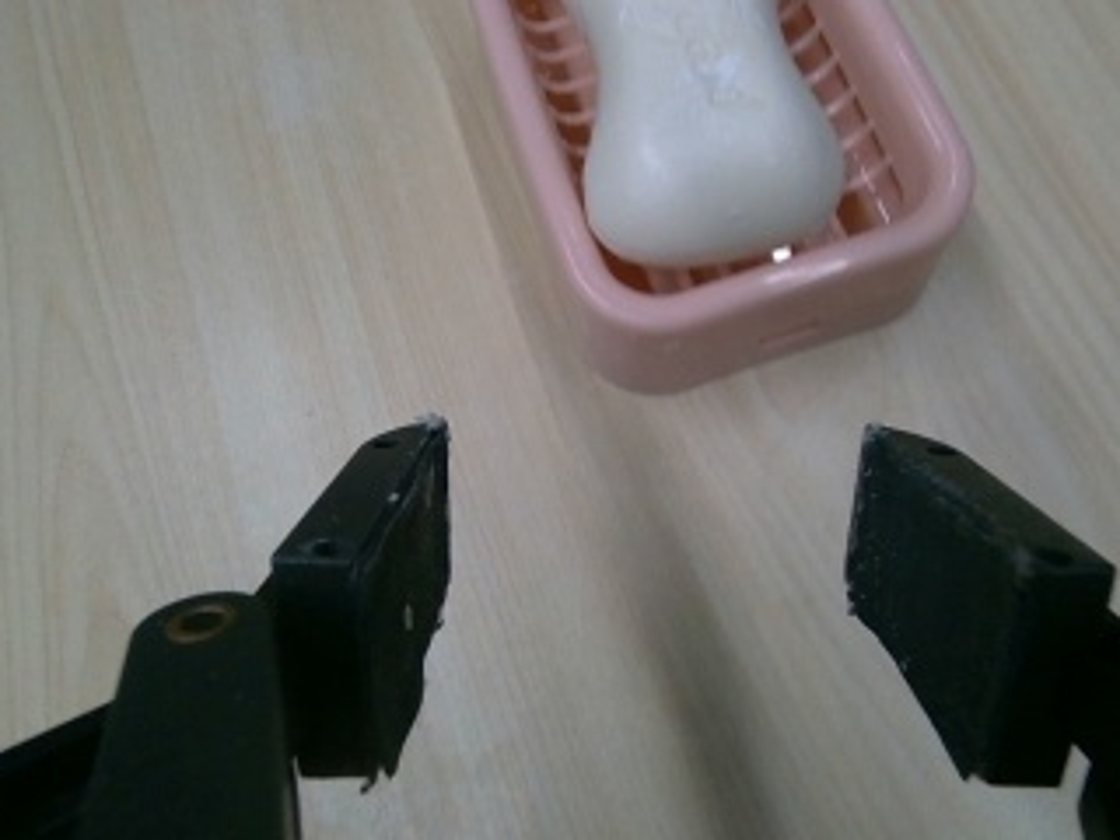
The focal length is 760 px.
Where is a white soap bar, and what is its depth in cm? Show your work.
Pixel: (715, 169)
Edge pixels: (594, 136), (824, 116)
Span in the image = √((824 − 594)² + (136 − 116)²) = 231 px
True span ≈ 4.3 cm
Depth = focal length × true span ÷ span in the image = 760 × 4.3 ÷ 231 = 14.1 cm
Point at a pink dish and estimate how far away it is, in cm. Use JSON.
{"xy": [684, 323], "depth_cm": 14.5}
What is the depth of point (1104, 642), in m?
0.067
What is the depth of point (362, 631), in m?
0.068
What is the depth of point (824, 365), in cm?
17.2
